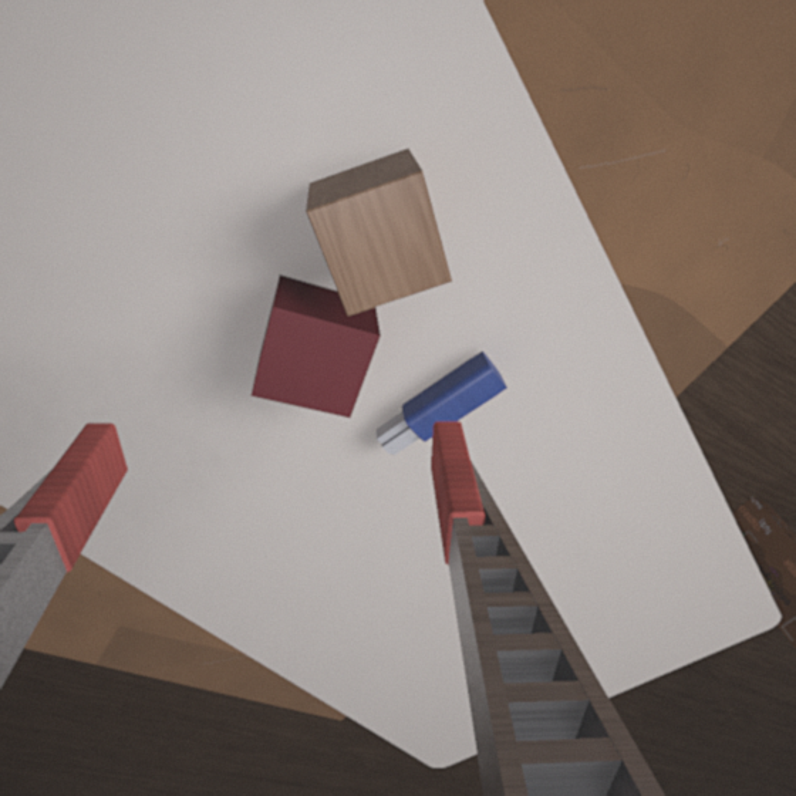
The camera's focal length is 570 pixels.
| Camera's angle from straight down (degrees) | 34 |
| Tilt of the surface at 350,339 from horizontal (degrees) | 0 |
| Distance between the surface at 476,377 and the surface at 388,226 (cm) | 8 |
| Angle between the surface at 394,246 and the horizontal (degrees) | 0 |
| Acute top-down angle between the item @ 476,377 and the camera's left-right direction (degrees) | 37 |
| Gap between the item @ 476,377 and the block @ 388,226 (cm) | 5 |
